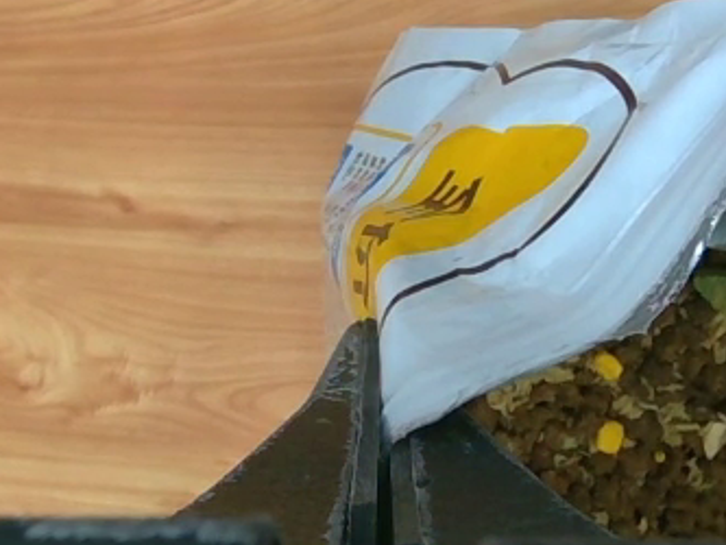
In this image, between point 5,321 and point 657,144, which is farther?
point 5,321

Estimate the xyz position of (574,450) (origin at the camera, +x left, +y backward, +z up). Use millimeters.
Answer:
(-58, -260, -49)

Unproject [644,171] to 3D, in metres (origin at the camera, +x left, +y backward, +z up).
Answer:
(-0.032, -0.105, 0.011)

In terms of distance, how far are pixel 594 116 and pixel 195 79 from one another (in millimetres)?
383

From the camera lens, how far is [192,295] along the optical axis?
0.468 m

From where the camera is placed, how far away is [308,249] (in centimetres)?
45.1

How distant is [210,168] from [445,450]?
383 mm

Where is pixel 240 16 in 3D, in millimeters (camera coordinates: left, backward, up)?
(60, -466, 128)

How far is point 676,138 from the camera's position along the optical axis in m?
0.105

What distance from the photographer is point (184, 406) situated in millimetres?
467

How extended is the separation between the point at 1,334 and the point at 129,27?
17.3 centimetres

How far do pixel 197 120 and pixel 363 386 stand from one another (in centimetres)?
37.2

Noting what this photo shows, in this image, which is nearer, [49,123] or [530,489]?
[530,489]

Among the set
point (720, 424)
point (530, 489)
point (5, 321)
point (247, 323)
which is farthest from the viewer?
point (5, 321)

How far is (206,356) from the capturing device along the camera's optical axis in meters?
0.465

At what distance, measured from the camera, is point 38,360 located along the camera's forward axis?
0.492 metres

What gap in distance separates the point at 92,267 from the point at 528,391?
11.54 inches

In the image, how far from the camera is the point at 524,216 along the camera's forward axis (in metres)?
0.111

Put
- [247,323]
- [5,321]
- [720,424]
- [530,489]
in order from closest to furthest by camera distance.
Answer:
[530,489] < [720,424] < [247,323] < [5,321]

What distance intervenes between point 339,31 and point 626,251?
0.370m

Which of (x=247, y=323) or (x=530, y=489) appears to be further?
(x=247, y=323)

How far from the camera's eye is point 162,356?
18.56 inches

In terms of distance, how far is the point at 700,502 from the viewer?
26.3 centimetres
